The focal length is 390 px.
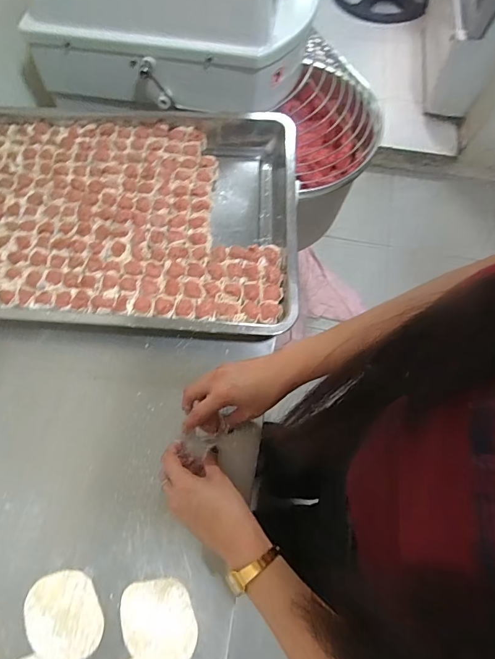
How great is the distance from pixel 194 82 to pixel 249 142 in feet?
0.620

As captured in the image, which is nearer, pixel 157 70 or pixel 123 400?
pixel 123 400

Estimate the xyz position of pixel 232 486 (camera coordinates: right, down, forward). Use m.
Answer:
(-0.022, 0.166, 0.420)

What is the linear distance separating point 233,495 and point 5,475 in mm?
288

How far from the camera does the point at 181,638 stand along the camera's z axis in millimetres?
419

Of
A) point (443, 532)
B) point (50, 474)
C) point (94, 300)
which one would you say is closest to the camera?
point (443, 532)

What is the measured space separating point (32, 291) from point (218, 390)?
30.4 centimetres

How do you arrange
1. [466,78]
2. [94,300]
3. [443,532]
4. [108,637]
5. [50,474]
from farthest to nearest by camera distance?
1. [466,78]
2. [94,300]
3. [50,474]
4. [108,637]
5. [443,532]

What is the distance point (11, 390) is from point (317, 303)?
116.1 centimetres

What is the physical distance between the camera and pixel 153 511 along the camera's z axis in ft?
1.494

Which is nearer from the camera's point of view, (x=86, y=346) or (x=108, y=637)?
(x=108, y=637)

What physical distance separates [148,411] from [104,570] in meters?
0.185

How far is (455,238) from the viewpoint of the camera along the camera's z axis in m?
1.831

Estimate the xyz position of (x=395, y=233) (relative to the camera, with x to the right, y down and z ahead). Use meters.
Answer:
(0.633, -0.436, 1.842)

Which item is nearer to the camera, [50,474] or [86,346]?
[50,474]

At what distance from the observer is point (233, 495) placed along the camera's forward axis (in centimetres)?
41.0

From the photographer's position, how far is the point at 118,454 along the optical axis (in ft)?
1.558

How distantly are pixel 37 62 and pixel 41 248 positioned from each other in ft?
1.484

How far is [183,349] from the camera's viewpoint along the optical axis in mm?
537

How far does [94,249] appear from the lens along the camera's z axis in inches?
21.36

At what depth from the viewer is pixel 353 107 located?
918mm

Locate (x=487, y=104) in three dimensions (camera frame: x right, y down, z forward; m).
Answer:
(0.884, -0.861, 1.605)

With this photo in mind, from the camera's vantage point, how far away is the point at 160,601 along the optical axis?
0.428 m
